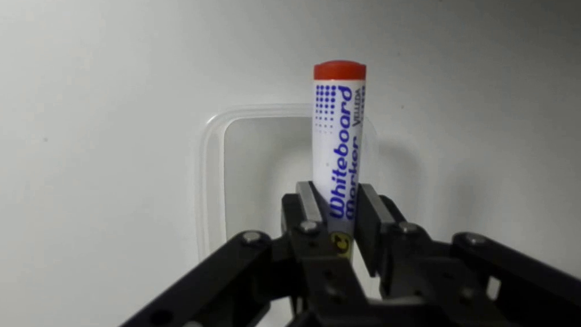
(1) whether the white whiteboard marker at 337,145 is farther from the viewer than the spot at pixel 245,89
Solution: No
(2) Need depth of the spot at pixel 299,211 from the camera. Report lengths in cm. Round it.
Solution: 15 centimetres
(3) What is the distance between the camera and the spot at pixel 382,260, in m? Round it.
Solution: 0.14 metres
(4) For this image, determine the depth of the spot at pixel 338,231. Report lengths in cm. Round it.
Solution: 17 centimetres
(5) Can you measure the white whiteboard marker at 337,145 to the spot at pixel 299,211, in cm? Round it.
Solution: 3 centimetres
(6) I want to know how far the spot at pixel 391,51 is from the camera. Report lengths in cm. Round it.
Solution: 29 centimetres
